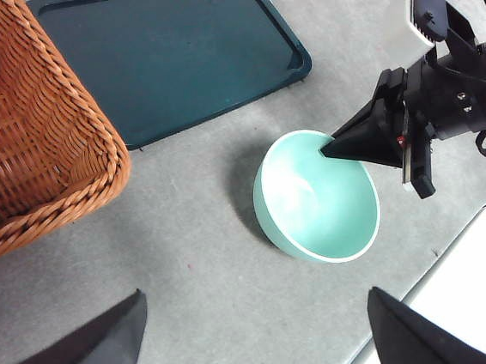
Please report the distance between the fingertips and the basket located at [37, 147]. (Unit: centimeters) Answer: 25.1cm.
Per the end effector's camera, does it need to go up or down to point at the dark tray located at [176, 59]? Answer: Up.
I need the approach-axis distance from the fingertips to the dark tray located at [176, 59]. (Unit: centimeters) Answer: 31.0cm.
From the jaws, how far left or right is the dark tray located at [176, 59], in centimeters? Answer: Left: 8.3cm.
